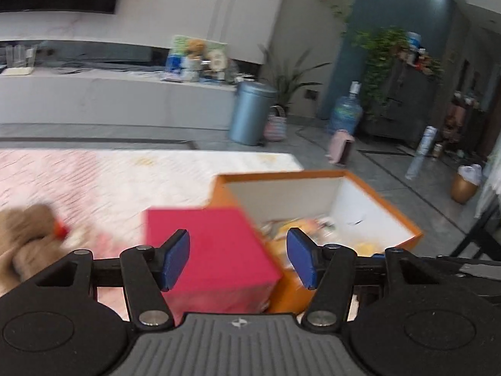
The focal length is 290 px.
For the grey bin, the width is 22.6cm.
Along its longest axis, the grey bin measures 41.6cm.
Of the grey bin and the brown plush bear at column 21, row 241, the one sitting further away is the grey bin.
